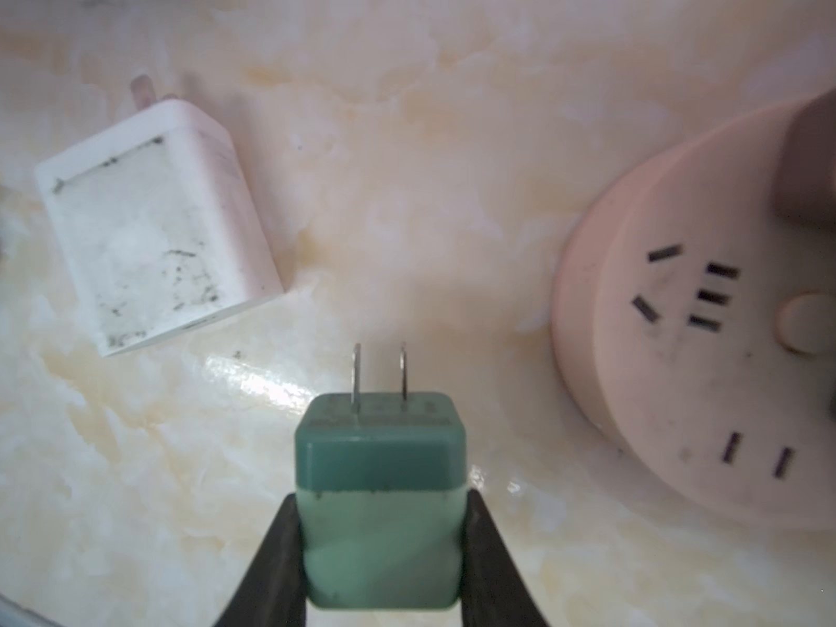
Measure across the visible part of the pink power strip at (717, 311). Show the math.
Physical size ≈ 9.1 cm
Edge pixels: (717, 129), (717, 511)
Apparent size = 511 − 129 = 382 px
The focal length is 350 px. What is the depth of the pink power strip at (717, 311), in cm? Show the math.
Distance = focal length × physical size / apparent size = 350 × 9.1 / 382 = 8.3 cm
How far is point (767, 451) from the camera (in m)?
0.091
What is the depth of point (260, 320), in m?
0.131
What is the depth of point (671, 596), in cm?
12.4
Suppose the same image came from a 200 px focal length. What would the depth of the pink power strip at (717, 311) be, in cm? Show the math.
Distance = focal length × physical size / apparent size = 200 × 9.1 / 382 = 4.8 cm
